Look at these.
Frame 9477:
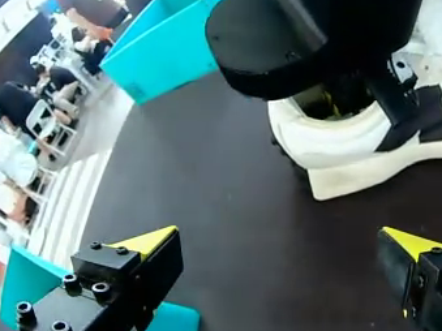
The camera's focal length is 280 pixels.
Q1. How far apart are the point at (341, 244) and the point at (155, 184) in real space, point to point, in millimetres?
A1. Somewhere around 296 millimeters.

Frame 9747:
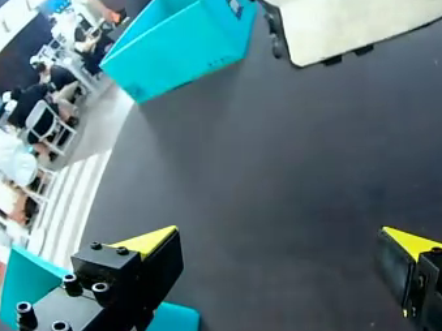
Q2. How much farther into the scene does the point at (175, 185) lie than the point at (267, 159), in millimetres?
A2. 77 millimeters more distance.

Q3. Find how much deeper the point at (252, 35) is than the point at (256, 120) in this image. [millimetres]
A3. It's 140 millimeters farther away.

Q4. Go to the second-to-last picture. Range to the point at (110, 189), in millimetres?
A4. It's 511 millimeters away.

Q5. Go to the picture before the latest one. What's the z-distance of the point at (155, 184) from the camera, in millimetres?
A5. About 429 millimeters.

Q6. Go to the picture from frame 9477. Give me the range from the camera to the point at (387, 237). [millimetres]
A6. The depth is 90 millimeters.

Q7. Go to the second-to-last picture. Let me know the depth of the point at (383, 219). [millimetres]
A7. Maybe 207 millimeters.

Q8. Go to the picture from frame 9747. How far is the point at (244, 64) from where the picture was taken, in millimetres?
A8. Roughly 465 millimeters from the viewpoint.

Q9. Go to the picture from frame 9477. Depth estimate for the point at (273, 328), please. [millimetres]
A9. Roughly 217 millimeters.

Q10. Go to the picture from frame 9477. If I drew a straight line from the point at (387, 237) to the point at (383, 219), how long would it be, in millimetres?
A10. Looks like 140 millimeters.

